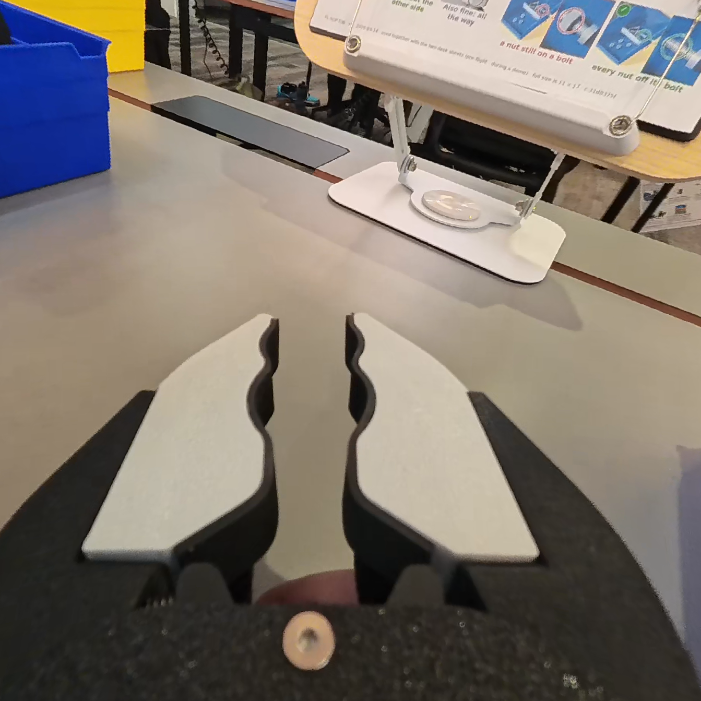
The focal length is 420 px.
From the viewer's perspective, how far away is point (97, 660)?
4.5cm

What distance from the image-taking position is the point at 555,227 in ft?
1.567

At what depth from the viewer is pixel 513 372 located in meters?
0.290

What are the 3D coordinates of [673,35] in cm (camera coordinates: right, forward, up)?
(19.5, 27.6, 19.2)

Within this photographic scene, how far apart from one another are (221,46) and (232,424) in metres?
4.794

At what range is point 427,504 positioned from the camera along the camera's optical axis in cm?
7.1

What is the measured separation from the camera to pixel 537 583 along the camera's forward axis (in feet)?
0.202

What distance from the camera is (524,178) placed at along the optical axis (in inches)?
63.93

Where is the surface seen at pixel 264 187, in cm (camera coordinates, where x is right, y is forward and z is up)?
(-8.8, 41.8, 16.4)

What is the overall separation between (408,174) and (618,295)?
0.253m

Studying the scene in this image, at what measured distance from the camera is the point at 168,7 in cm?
454.1

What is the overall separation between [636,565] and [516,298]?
12.51 inches

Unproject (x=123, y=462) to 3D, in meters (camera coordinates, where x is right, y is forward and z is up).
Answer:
(-0.041, 0.073, -0.020)

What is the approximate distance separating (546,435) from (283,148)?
43.5cm

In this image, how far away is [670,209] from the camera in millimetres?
1985

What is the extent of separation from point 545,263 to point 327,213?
20.9cm

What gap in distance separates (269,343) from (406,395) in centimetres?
4.0

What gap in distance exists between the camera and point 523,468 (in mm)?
79
